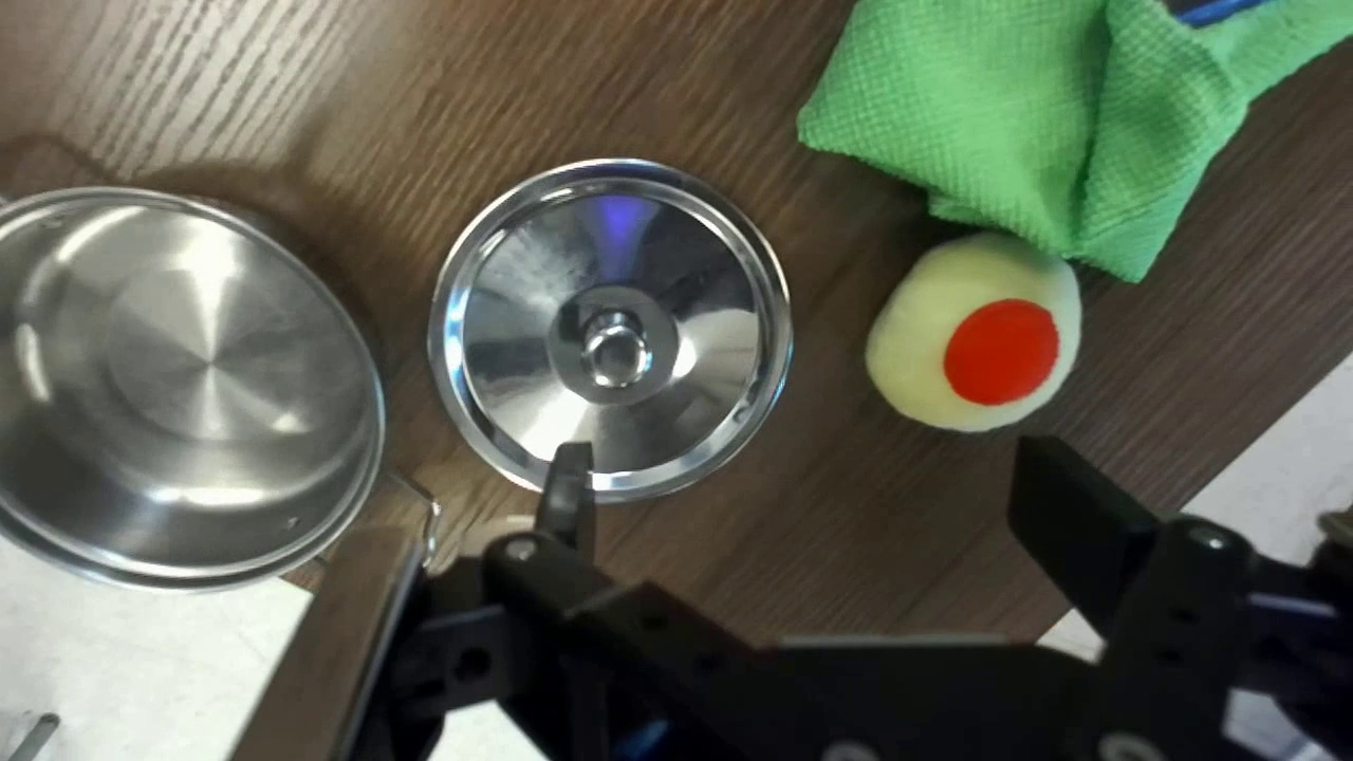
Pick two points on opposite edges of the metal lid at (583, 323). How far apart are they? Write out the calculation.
Real size: about 10.0 cm
Opposite edges: (435, 299), (788, 358)
Size in pixels = sqrt((788 - 435)^2 + (358 - 299)^2) = 358 px
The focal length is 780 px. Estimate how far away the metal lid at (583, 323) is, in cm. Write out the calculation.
Depth = focal length * real size / size in pixels = 780 * 10.0 / 358 = 21.8 cm
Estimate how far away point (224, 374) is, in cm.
21.5
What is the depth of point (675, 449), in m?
0.23
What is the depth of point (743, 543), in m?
0.26
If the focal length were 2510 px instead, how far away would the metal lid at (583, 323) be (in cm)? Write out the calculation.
Depth = focal length * real size / size in pixels = 2510 * 10.0 / 358 = 70.1 cm
